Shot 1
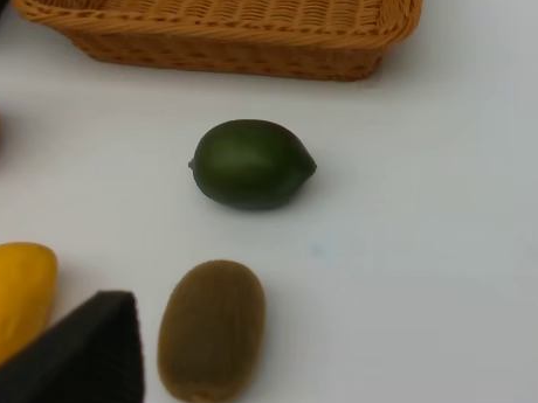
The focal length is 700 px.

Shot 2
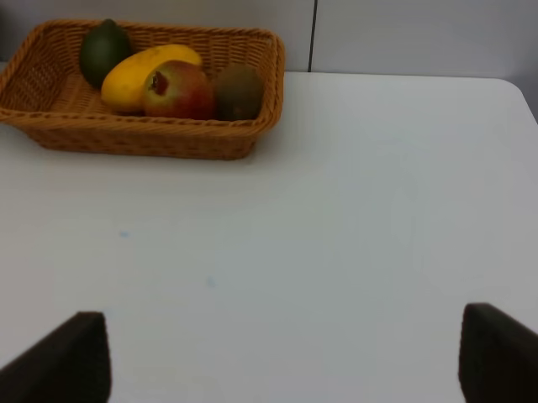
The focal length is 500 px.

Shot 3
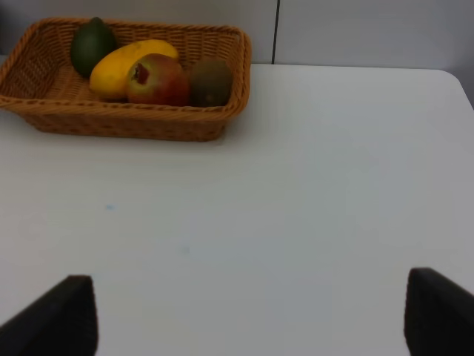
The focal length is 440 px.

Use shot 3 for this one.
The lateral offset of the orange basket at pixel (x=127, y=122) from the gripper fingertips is 13.1cm left.
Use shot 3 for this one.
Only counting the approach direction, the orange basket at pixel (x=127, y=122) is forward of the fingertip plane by 41.1cm.
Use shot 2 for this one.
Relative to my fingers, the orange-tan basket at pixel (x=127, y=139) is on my left.
